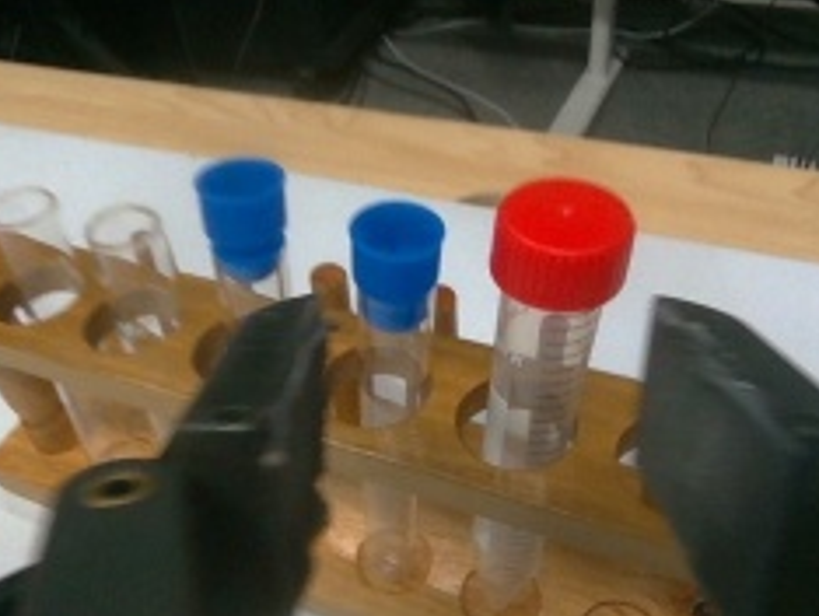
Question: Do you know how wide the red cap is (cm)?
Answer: Roughly 2.0cm

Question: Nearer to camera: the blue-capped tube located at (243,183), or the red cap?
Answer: The red cap

